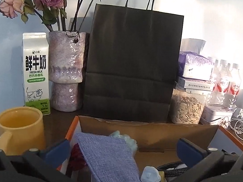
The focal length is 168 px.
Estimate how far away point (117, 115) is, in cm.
50.0
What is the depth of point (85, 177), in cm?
23.4
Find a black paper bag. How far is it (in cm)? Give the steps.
Location: (132, 61)
Opposite edges: (89, 46), (178, 56)
Apparent size = √((178 − 89)² + (56 − 46)²) = 90 px
True size ≈ 25.1 cm
Distance = focal length × true size / apparent size = 168 × 25.1 / 90 = 46.9 cm
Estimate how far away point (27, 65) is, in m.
0.381
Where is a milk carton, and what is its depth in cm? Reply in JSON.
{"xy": [36, 73], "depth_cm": 40.4}
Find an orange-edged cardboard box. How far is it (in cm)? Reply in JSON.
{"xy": [147, 135], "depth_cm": 34.6}
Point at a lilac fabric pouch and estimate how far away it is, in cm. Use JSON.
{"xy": [110, 162], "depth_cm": 20.5}
